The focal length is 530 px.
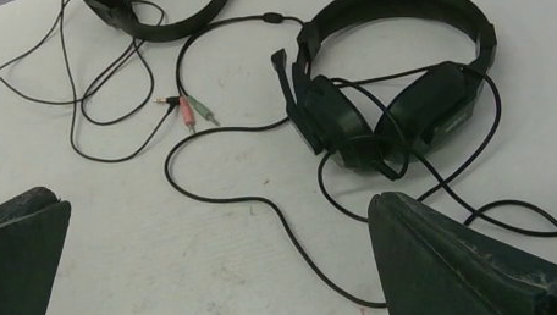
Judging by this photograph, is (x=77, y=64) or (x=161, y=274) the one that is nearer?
(x=161, y=274)

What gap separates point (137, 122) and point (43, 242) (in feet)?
1.31

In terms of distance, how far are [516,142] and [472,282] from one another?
0.36 metres

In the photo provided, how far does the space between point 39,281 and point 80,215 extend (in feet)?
1.23

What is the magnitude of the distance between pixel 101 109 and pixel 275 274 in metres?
0.26

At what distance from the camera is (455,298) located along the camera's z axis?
0.10 meters

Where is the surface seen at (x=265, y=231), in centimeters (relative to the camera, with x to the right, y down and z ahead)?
(-1.2, 5.9, 43.4)

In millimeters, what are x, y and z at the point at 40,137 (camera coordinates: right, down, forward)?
(-251, -21, 536)

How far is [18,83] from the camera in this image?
58.5cm

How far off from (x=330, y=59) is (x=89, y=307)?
30.7 centimetres

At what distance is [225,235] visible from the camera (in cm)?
43.9

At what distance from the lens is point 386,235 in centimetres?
13.9

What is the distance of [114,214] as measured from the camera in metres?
0.47

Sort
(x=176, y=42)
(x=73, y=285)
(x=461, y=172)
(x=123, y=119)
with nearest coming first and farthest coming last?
(x=461, y=172), (x=73, y=285), (x=123, y=119), (x=176, y=42)

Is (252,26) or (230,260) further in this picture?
(252,26)

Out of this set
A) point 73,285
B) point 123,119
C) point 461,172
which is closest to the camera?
point 461,172

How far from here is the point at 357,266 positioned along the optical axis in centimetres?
40.4

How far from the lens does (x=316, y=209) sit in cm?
43.3

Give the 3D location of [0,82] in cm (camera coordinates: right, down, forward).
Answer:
(-33.0, -8.9, 59.4)

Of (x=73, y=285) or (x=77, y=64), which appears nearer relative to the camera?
(x=73, y=285)

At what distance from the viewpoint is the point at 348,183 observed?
438 millimetres

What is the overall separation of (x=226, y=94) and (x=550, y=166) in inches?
10.90

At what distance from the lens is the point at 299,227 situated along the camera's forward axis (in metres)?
0.43
